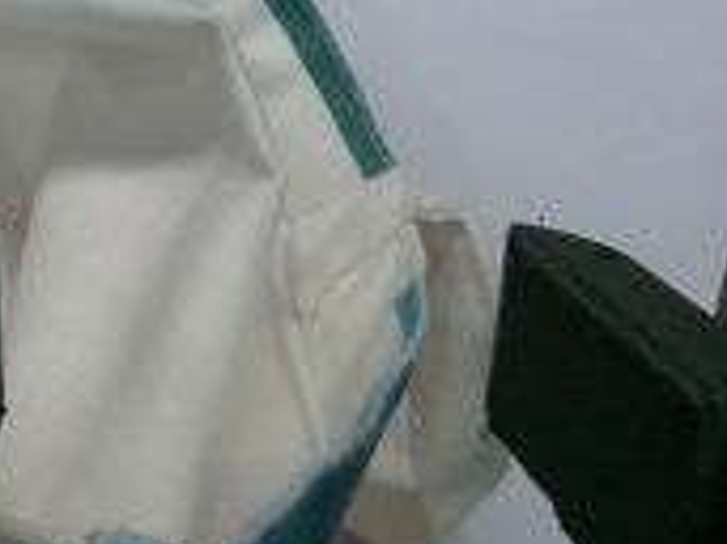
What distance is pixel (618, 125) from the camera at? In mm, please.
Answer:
Depth: 315mm.
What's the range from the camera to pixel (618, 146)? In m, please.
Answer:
Roughly 0.31m.
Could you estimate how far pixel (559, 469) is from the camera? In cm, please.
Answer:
About 9cm from the camera.
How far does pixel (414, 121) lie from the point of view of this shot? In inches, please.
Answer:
It's roughly 11in from the lens.
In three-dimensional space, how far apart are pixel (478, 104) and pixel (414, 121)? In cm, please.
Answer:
They're about 2cm apart.
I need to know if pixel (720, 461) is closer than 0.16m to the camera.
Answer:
yes
